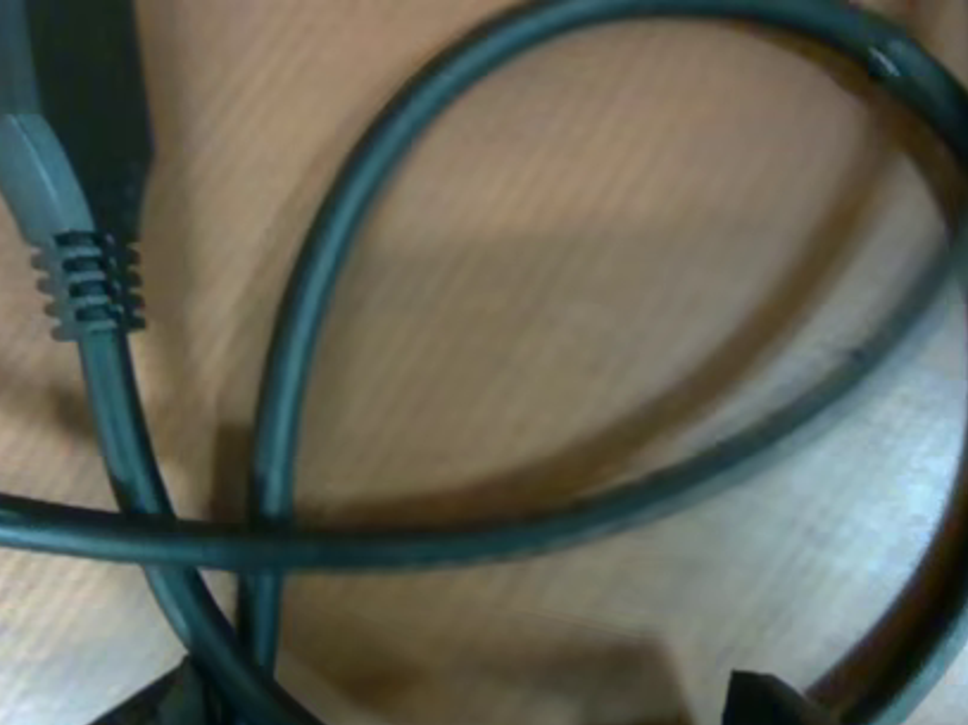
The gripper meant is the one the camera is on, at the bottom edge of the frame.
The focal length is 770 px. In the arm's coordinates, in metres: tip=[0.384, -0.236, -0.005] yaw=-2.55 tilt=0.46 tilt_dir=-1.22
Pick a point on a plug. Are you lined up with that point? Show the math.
Plug: at (46, 67)
Going straight down, the gripper lands at: (472, 692)
Error right in the picture ≈ -0.047 m
Error up in the picture ≈ 0.072 m
Picture right, in the arm's axes = (cos(yaw), sin(yaw)) = (cos(-2.55), sin(-2.55)) = (-0.830, -0.558)
Picture up, in the arm's axes = (-sin(yaw), cos(yaw)) = (0.558, -0.830)
Move = error right * picture right + error up * picture up = -0.047 * (-0.830, -0.558) + 0.072 * (0.558, -0.830) = (0.079, -0.034) m
New position = tip + move = (0.384, -0.236) + (0.079, -0.034) = (0.463, -0.270) m
Distance to move = sqrt(0.079^2 + (-0.034)^2) = 0.086 m
Lined up (within 0.02 m)? 0.086 >= 0.02, so no
